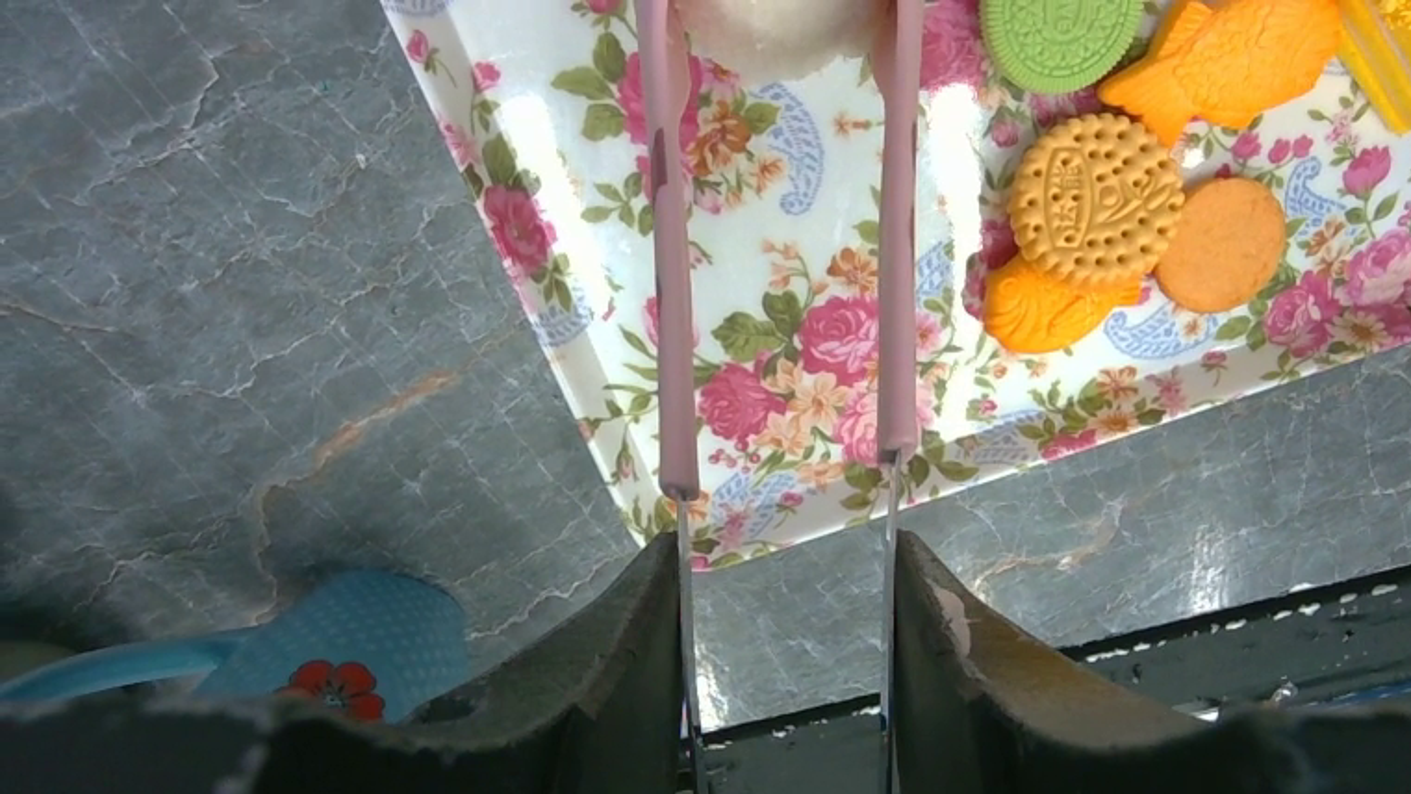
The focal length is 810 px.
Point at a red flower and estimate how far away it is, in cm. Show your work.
Position in the image: (342, 685)
Edge pixels: (295, 670), (383, 699)
Span in the image = √((383 - 295)² + (699 - 670)²) = 93 px
True span ≈ 2.3 cm
Distance from the camera = focal length · true span / span in the image = 810 · 2.3 / 93 = 20.0 cm
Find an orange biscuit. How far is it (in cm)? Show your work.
Position in the image: (1220, 260)
Edge pixels: (1198, 310), (1254, 183)
Span in the image = √((1254 - 1198)² + (310 - 183)²) = 139 px
True span ≈ 4.0 cm
Distance from the camera = focal length · true span / span in the image = 810 · 4.0 / 139 = 23.3 cm
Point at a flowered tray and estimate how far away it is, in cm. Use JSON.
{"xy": [527, 65], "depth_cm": 20.7}
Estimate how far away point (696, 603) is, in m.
0.29
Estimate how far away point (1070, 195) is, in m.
0.22
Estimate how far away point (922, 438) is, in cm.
27.2
